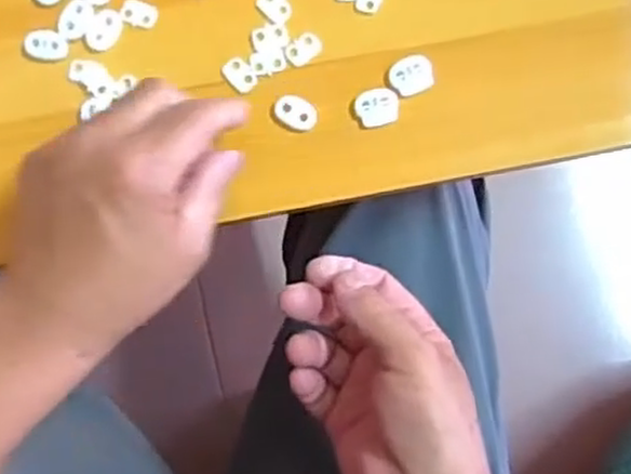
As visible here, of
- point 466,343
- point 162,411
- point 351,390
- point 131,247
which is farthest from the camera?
point 162,411

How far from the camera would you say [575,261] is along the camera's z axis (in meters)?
0.97

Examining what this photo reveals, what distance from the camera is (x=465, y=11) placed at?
424 millimetres

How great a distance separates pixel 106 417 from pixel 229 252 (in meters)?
0.36

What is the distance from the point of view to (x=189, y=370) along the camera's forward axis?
2.937ft

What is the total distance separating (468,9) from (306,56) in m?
0.09

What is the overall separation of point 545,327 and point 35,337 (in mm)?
785

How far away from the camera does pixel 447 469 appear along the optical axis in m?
0.35

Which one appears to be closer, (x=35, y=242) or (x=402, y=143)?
(x=35, y=242)

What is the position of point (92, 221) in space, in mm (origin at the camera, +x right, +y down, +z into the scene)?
(-92, -6, 332)

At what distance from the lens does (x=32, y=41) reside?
1.408 feet

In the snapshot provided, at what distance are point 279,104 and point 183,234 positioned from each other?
10.4cm

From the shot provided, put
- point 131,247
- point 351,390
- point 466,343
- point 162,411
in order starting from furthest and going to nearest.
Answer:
point 162,411
point 466,343
point 351,390
point 131,247

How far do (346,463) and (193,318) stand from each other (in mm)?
531

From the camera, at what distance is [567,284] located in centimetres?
98.1

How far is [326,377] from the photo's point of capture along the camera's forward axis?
0.42 m

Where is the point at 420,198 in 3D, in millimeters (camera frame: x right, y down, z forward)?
(66, -24, 495)

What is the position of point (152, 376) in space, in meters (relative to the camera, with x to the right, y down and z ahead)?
(-0.178, 0.152, 0.881)

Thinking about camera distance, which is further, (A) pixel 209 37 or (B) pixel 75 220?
(A) pixel 209 37

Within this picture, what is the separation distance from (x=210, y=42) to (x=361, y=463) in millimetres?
232

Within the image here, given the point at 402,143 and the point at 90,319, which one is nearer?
the point at 90,319

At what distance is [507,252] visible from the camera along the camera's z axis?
3.339ft

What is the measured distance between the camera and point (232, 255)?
909 mm
